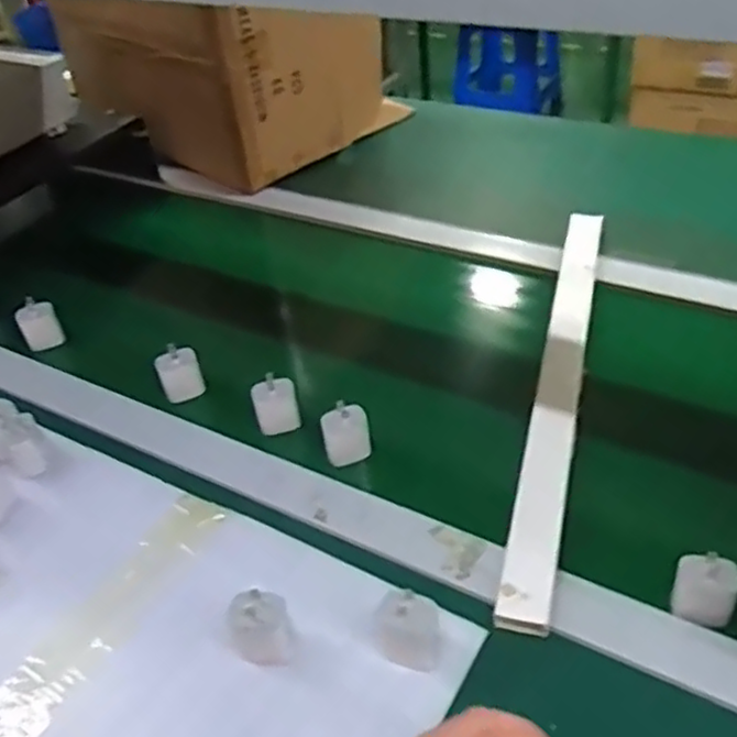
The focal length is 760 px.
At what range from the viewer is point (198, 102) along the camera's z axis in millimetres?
1143

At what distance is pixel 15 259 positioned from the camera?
1.135m

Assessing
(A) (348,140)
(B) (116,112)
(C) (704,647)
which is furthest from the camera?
(A) (348,140)

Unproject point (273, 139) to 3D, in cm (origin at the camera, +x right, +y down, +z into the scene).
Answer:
(-14.1, -34.1, 112.4)

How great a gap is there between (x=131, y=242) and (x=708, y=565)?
0.950m

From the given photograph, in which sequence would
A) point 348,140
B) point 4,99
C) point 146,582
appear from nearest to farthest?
point 146,582, point 4,99, point 348,140

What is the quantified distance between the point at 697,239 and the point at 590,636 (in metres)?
0.897

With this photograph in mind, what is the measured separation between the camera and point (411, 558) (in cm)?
63.0

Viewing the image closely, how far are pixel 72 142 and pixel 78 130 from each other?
3.8 centimetres

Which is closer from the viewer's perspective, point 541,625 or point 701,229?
point 541,625

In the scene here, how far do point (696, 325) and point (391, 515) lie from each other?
0.394 m

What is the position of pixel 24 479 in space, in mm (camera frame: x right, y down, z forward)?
(-312, 100, 703)

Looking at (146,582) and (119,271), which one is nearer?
(146,582)

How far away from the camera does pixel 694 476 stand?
0.770 metres

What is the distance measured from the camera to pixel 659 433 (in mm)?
765

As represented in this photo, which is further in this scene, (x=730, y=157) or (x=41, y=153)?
(x=730, y=157)

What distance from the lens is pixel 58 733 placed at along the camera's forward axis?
1.795ft

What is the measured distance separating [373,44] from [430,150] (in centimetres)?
21.7

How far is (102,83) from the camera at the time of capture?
43.84 inches

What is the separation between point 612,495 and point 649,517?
0.044 metres

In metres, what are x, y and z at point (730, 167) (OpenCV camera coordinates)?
(0.584, -0.323, 1.207)

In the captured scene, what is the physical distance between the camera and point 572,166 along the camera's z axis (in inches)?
51.11

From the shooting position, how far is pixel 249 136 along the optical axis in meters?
1.095
